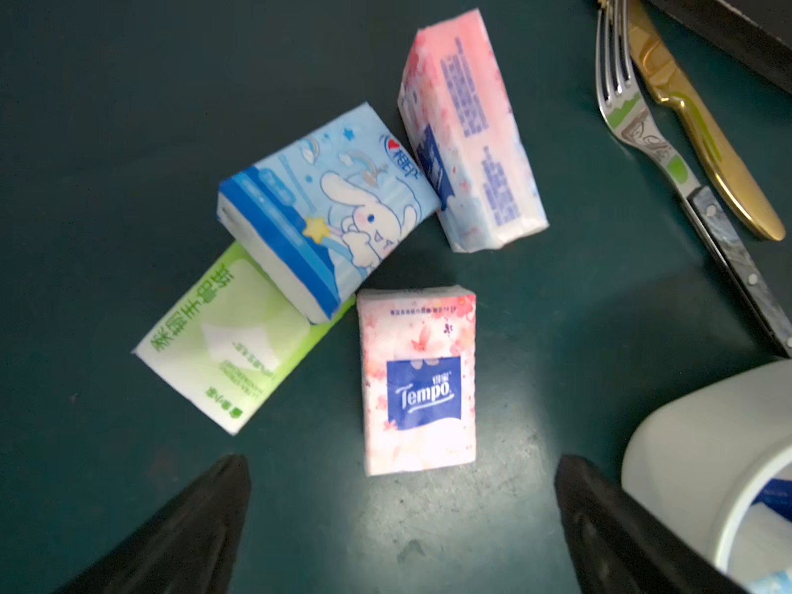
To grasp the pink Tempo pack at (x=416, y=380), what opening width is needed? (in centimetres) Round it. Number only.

4

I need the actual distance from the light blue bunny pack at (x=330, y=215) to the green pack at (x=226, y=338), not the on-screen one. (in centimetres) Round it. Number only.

6

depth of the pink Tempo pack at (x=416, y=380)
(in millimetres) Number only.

128

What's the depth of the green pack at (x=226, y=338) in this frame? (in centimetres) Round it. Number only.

13

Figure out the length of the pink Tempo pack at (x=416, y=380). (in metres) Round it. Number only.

0.07

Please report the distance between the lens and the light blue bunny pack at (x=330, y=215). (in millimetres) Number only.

117

